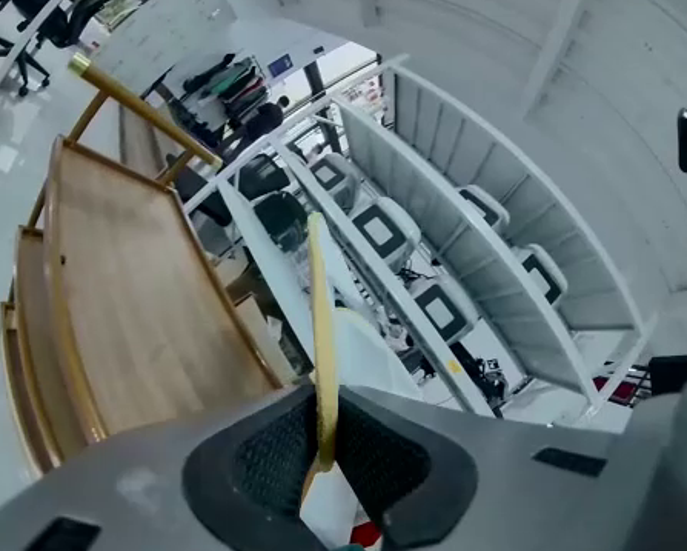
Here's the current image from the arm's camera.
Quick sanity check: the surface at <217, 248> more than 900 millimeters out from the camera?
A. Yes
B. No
A

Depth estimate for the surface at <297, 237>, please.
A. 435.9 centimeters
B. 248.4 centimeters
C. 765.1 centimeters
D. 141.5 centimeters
D

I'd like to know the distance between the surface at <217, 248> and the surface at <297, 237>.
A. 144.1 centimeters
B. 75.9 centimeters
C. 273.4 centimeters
B

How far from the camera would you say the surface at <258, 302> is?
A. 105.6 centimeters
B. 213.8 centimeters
A

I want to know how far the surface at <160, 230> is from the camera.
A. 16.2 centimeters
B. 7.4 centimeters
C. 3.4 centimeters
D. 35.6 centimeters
D

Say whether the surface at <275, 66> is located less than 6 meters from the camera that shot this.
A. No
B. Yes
B

